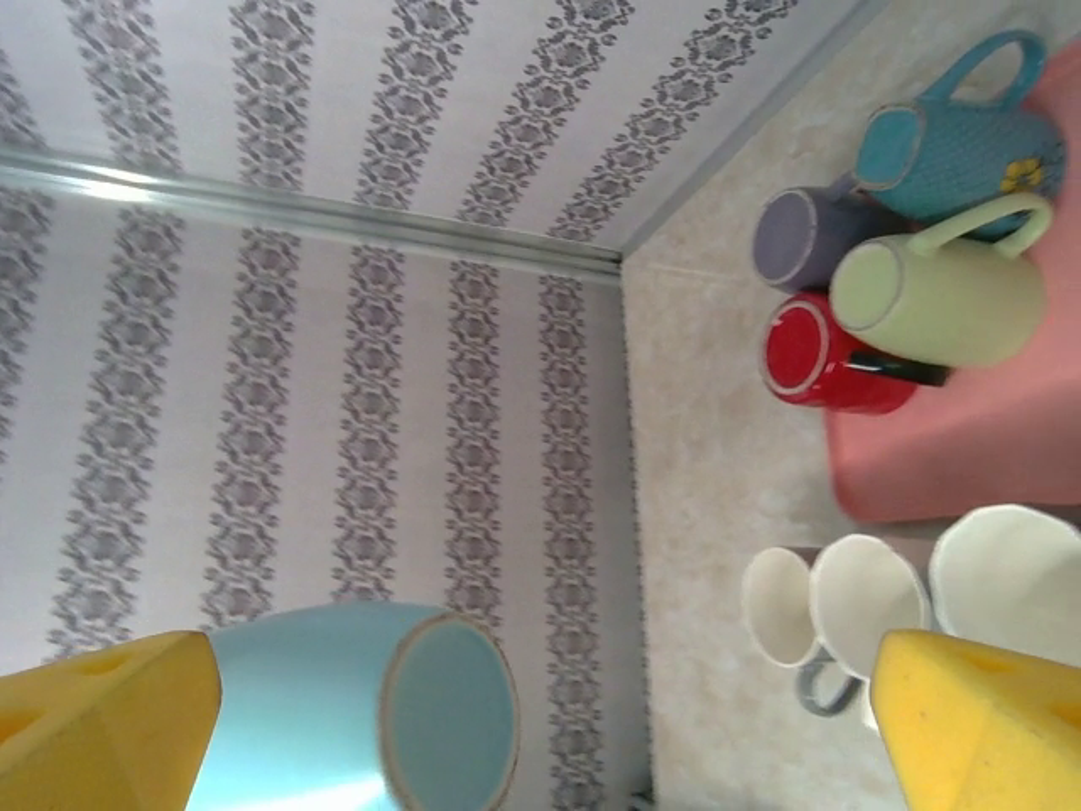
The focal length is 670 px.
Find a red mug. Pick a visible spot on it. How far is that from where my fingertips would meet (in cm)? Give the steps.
Where the fingertips would meet: pixel (545, 663), depth ≈ 9.3 cm
Red mug: pixel (828, 355), depth ≈ 45.6 cm
Forward = object depth - fingertip depth = 45.6 - 9.3 = 36.3 cm
Right of the fingertips ≈ 19.8 cm
Down from the fingertips ≈ -7.5 cm
Distance = sqrt(forward^2 + right^2 + down^2) = sqrt(36.3^2 + 19.8^2 + (-7.5)^2) = 42.0 cm
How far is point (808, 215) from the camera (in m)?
0.482
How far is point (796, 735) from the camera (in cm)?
57.4
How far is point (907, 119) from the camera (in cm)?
38.6
